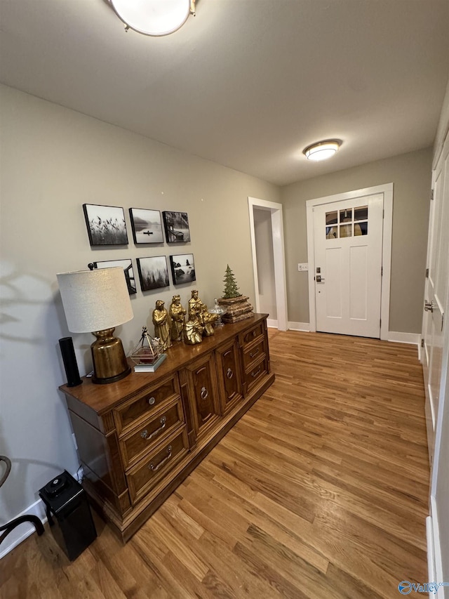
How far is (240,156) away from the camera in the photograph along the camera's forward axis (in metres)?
2.48

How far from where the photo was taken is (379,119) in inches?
77.5

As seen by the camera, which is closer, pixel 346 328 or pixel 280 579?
pixel 280 579

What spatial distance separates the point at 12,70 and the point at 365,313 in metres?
4.04

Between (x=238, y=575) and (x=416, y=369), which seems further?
(x=416, y=369)

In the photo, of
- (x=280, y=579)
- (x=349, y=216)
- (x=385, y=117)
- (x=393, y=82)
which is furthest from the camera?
(x=349, y=216)

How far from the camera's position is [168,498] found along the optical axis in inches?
57.3

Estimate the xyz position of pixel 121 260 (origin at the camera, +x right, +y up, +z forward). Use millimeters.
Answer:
(-745, 280, 1734)

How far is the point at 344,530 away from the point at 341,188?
11.8 feet

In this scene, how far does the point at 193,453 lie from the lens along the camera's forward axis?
1656mm

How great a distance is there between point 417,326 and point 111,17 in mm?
3948

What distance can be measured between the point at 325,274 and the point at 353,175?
4.50ft

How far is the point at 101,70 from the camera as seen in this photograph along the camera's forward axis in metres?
1.22

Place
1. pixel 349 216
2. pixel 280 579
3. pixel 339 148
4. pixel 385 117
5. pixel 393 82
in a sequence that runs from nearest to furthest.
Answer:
pixel 280 579 < pixel 393 82 < pixel 385 117 < pixel 339 148 < pixel 349 216

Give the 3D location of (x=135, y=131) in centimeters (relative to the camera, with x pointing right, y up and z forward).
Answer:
(-68, 127, 181)

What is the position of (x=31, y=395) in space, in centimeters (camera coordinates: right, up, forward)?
(-109, -54, 135)

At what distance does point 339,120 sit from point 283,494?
8.87 feet

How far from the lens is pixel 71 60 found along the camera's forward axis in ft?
3.76

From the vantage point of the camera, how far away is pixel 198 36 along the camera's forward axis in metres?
1.08

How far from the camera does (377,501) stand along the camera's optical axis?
133 centimetres

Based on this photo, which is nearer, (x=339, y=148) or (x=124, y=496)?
(x=124, y=496)

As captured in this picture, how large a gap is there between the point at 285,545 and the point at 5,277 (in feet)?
6.40

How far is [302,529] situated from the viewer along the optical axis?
48.4 inches
